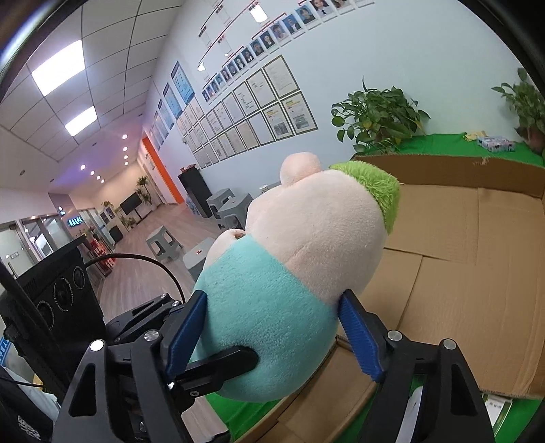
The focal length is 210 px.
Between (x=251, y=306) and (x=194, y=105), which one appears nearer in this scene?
(x=251, y=306)

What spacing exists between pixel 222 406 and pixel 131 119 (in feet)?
18.42

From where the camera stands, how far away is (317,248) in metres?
0.11

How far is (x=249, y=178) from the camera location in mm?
2506

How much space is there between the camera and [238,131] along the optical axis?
81.55 inches

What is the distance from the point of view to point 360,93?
0.88 m

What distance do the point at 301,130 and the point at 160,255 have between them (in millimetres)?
2802

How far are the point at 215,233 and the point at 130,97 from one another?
3.32 meters

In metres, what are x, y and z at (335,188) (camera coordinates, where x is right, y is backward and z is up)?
(0.038, -0.120, 0.029)

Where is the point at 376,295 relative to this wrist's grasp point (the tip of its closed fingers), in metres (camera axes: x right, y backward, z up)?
(0.169, -0.174, -0.061)

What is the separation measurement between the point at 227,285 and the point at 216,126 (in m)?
2.67

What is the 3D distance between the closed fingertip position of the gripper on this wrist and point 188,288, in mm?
2271

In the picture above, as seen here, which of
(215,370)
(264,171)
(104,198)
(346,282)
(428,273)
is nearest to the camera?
(215,370)

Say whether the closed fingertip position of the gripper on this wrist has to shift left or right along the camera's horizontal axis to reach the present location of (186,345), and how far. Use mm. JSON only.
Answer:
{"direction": "left", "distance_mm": 42}

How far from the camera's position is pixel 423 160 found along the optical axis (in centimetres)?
31.0

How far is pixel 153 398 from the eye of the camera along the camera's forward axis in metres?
0.04

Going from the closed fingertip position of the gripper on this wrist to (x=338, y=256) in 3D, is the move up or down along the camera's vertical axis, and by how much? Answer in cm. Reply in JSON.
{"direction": "up", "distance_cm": 2.5}

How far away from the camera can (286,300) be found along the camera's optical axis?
10.5cm

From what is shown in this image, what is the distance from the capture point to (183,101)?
7.915 ft

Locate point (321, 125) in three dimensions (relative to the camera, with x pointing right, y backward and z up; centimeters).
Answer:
(35.7, -133.7, 79.7)

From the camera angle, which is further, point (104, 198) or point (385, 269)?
point (104, 198)

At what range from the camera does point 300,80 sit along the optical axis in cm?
117.1

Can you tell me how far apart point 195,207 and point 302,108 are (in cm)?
317.0

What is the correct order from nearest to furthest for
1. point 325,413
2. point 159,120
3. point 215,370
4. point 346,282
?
1. point 215,370
2. point 346,282
3. point 325,413
4. point 159,120

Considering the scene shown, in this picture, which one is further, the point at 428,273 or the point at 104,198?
the point at 104,198

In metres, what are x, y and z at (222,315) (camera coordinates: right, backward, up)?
(-0.027, -0.105, -0.043)

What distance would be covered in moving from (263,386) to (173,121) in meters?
4.03
